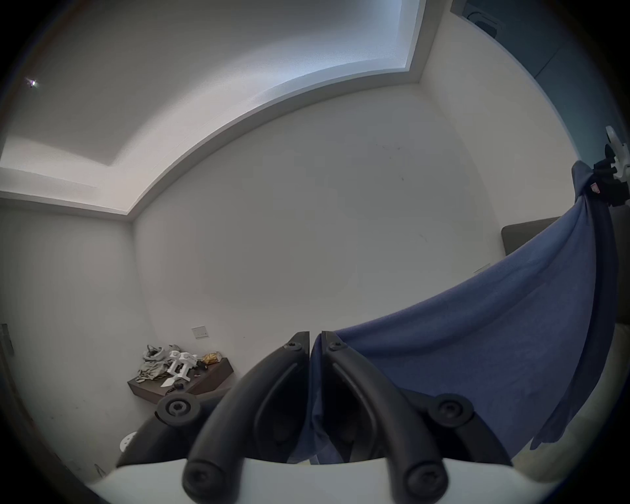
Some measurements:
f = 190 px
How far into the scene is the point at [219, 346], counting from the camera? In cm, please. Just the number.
124.6
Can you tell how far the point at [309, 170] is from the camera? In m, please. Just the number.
1.129
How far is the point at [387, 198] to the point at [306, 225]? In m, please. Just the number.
0.525
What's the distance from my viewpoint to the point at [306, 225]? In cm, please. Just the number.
113.1
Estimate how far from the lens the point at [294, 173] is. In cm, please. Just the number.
114.4
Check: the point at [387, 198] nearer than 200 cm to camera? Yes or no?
yes
